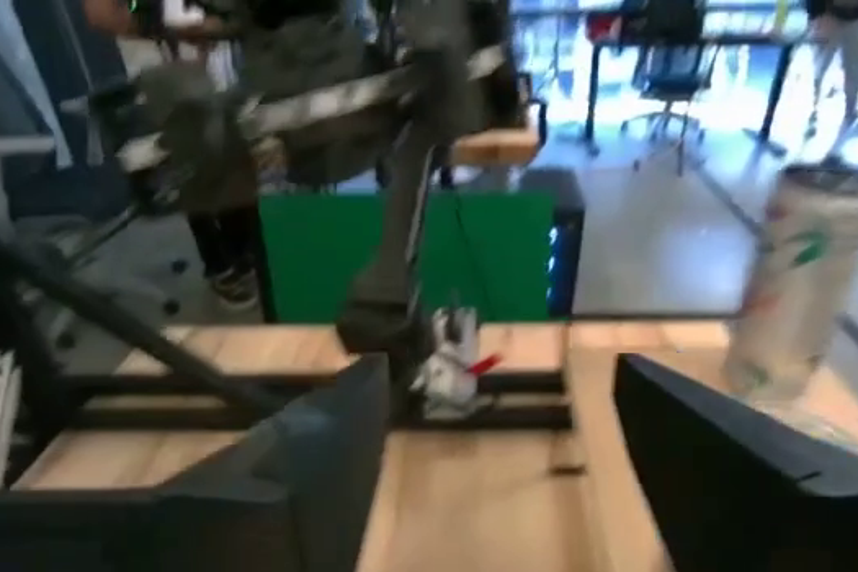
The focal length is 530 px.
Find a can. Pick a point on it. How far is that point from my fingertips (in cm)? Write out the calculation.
Where the fingertips would meet: pixel (516, 379), depth ≈ 10.9 cm
Can: pixel (824, 206), depth ≈ 28.7 cm
Forward = object depth - fingertip depth = 28.7 - 10.9 = 17.8 cm
Right of the fingertips ≈ 18.5 cm
Down from the fingertips ≈ -6.3 cm
Straight-line distance = sqrt(forward^2 + right^2 + down^2) = sqrt(17.8^2 + 18.5^2 + (-6.3)^2) = 26.4 cm
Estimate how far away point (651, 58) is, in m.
3.610
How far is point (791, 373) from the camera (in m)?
0.346
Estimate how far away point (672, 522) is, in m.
0.084
